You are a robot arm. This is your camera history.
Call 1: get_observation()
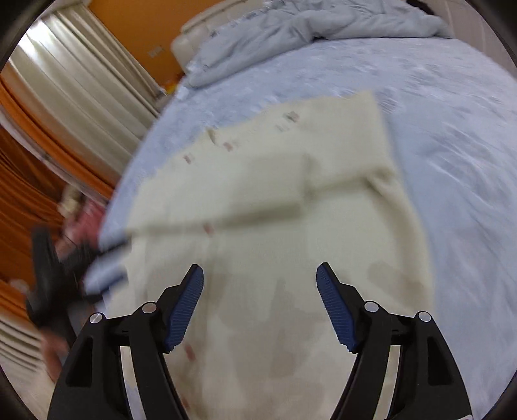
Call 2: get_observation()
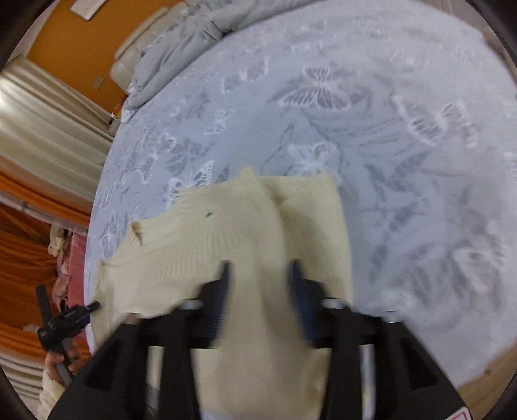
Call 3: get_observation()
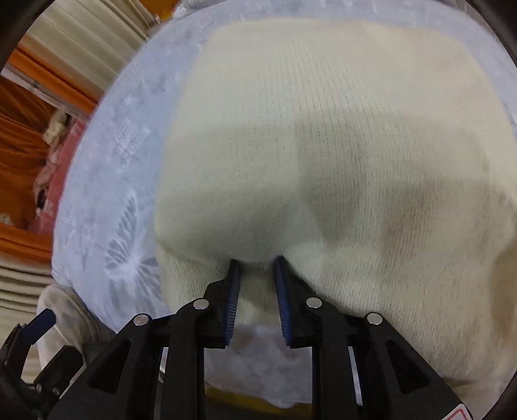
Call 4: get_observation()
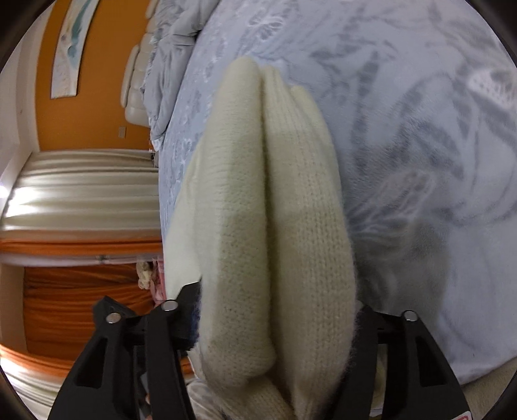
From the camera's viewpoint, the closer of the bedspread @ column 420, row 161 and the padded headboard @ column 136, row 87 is the bedspread.
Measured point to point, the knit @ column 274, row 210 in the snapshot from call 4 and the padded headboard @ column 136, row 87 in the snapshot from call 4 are 199 centimetres apart.
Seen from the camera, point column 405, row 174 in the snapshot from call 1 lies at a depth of 18 centimetres.
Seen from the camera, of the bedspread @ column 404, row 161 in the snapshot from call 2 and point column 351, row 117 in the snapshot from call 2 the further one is point column 351, row 117 in the snapshot from call 2.
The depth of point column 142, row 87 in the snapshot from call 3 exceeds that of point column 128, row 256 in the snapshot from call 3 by 12 centimetres.
